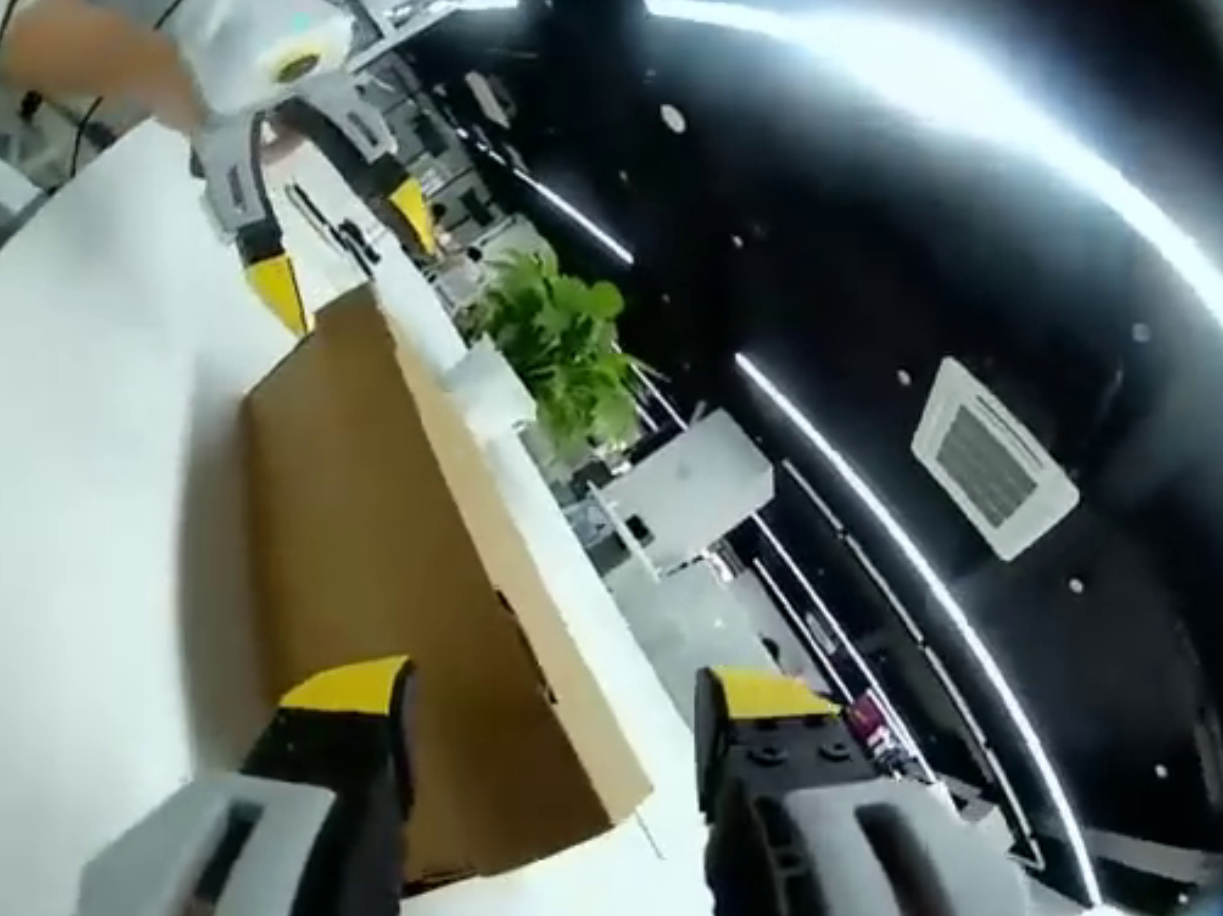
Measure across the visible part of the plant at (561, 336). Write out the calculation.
Physical size ≈ 35.9 cm
Endpoints: (500, 259), (632, 425)
Size in pixels = √((632 - 500)² + (425 - 259)²) = 212 px
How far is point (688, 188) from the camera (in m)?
3.29
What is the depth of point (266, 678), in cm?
17.6
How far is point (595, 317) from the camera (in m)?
0.77
